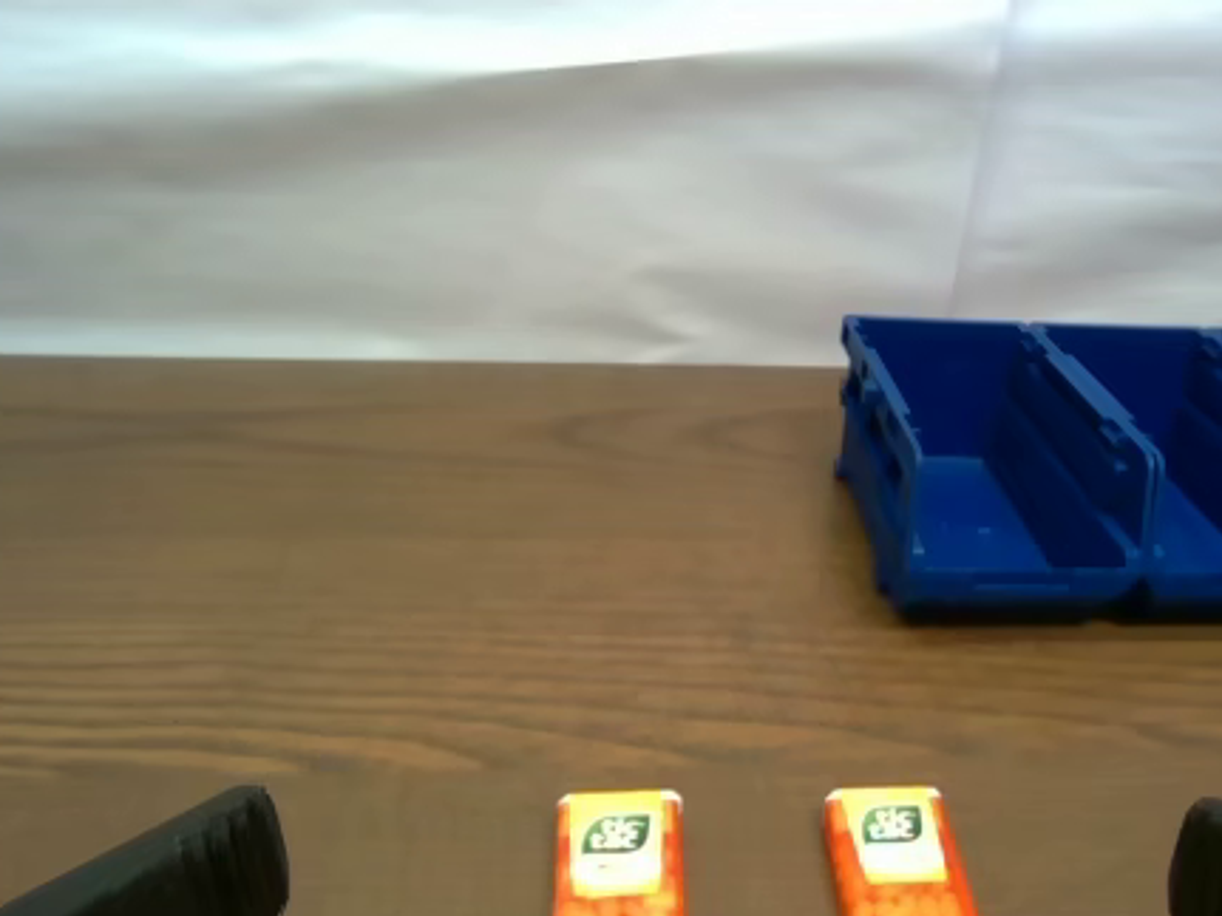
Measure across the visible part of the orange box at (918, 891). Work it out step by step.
Physical size: about 3.7 cm
Endpoints: (842, 906), (965, 882)
Size in the image = sqrt((965 - 842)^2 + (906 - 882)^2) = 125 px
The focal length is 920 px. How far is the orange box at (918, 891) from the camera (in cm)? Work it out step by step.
Distance = focal length * physical size / size in the image = 920 * 3.7 / 125 = 27.2 cm
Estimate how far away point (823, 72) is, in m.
0.51
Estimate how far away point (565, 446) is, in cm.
50.6
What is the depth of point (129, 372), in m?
0.56
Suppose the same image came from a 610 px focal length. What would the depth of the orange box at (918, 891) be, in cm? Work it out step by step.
Distance = focal length * physical size / size in the image = 610 * 3.7 / 125 = 18.1 cm
